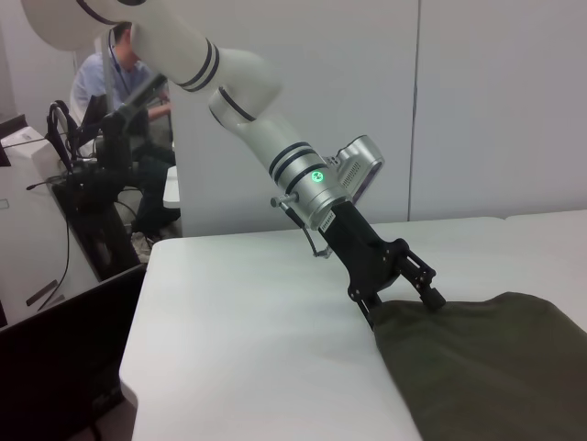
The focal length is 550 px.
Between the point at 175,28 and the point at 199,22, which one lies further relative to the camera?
the point at 199,22

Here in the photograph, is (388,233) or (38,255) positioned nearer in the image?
(388,233)

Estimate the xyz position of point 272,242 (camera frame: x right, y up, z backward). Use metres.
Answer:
(-0.042, -0.033, -0.899)

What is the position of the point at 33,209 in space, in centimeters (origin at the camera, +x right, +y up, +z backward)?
(-86.5, 3.9, -182.8)

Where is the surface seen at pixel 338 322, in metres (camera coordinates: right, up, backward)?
(0.046, -0.116, -0.640)

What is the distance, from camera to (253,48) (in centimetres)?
85.8

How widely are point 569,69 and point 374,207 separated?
39.1cm

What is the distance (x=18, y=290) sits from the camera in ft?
6.30

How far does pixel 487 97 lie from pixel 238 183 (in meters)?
0.44

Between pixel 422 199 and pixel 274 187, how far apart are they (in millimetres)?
266

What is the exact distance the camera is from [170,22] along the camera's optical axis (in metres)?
0.51

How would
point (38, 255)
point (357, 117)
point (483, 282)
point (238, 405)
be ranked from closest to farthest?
point (238, 405), point (483, 282), point (357, 117), point (38, 255)

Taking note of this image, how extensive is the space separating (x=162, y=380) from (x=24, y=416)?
0.30 m

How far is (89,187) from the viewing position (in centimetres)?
183.2

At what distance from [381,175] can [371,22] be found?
0.826ft

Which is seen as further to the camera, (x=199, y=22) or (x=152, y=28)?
(x=199, y=22)

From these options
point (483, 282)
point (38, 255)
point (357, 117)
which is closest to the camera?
point (483, 282)

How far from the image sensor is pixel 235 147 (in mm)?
920

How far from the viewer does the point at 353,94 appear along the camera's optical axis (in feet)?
2.96

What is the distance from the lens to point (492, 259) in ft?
2.65

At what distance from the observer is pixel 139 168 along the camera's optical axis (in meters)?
1.77

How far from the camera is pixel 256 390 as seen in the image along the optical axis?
521 millimetres

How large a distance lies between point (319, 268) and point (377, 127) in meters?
0.28
